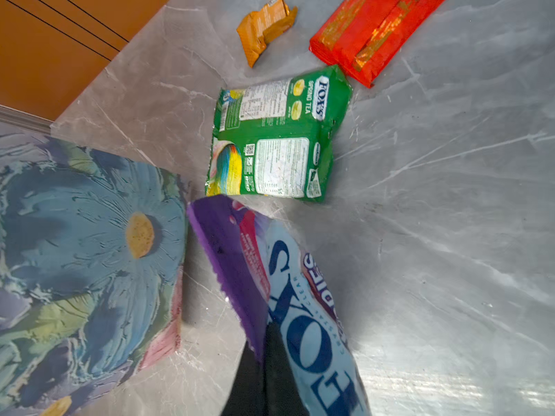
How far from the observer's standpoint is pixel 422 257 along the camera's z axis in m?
0.21

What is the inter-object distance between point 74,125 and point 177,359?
58.8cm

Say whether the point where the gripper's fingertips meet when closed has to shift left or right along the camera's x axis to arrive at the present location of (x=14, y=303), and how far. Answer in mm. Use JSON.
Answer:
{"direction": "left", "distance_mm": 175}

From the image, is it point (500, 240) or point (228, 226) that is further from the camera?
point (500, 240)

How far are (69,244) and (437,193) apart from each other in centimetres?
30.6

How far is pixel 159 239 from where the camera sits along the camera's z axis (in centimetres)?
25.3

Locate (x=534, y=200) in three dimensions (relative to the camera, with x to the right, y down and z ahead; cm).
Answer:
(18.3, -0.5, 17.9)

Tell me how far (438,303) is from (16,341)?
31.5 cm

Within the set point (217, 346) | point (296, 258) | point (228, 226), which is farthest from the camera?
point (217, 346)

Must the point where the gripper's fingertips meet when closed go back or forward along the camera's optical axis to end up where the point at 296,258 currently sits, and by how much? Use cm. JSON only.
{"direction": "forward", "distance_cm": 3.8}

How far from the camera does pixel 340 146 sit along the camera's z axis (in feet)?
0.81

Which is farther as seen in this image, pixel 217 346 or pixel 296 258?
pixel 217 346

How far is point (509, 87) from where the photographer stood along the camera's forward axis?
18.8cm

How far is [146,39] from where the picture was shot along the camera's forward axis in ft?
1.41

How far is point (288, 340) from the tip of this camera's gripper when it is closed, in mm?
11

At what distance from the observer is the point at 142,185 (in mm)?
246

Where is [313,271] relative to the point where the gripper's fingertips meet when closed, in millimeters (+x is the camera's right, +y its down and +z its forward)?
(29, -11, 53)

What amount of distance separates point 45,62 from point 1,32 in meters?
0.08

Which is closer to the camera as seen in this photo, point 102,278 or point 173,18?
point 102,278

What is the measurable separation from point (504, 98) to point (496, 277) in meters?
0.13

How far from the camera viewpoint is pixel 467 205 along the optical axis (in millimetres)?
195

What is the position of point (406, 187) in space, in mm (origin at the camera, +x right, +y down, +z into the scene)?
(114, -18, 216)

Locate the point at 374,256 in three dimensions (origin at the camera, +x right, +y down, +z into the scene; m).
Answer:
(0.089, 0.041, 0.224)

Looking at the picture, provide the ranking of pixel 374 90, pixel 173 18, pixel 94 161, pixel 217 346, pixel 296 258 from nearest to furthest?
pixel 296 258 < pixel 94 161 < pixel 374 90 < pixel 217 346 < pixel 173 18

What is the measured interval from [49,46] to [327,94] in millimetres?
603

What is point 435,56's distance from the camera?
0.697ft

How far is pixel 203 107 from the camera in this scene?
34.4 centimetres
